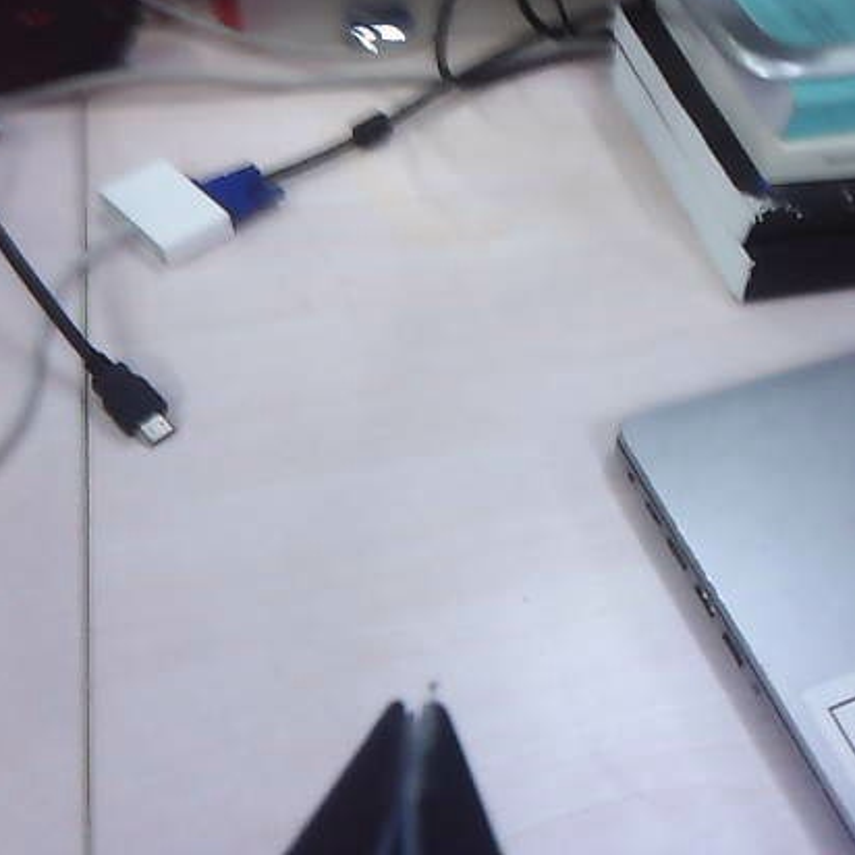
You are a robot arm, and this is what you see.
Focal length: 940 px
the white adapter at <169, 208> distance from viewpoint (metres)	0.48
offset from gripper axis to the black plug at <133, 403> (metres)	left: 0.15, down: 0.13
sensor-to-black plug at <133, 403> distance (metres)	0.40
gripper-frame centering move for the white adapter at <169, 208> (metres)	left: 0.17, down: 0.09
